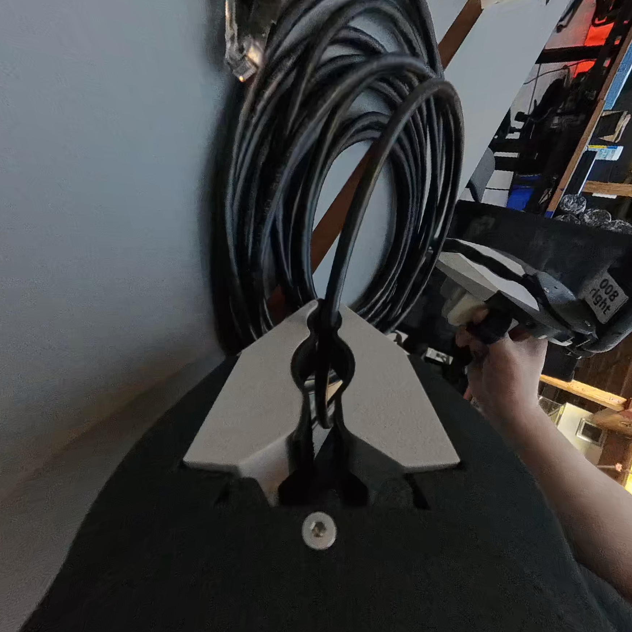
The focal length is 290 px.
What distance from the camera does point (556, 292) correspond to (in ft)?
0.854

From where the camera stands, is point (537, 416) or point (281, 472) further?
point (537, 416)

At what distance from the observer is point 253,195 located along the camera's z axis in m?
0.116

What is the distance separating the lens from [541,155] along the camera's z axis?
2042mm

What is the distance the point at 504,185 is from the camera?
4318 mm

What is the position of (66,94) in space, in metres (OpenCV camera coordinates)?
(-0.058, -0.052, 0.074)

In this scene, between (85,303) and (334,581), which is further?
(85,303)

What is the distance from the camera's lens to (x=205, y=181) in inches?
4.17

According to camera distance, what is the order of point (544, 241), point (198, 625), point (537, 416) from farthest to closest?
point (544, 241) > point (537, 416) > point (198, 625)

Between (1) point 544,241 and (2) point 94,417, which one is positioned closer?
(2) point 94,417

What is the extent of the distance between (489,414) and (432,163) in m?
0.267

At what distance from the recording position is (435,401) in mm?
77

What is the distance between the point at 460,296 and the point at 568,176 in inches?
71.90

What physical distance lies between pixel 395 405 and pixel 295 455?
1.13 inches

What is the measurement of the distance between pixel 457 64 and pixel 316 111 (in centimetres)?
19.1

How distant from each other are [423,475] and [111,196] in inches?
4.28

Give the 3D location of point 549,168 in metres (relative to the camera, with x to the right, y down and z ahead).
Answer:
(1.281, -0.801, 1.588)

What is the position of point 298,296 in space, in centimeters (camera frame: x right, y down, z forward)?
(-0.9, -0.9, 15.2)

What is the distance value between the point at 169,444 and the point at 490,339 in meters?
0.279

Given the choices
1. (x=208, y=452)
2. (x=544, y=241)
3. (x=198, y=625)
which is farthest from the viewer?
(x=544, y=241)

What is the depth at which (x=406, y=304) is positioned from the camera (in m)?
0.251

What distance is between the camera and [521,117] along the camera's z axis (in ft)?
7.803

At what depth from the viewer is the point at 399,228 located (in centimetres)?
23.0
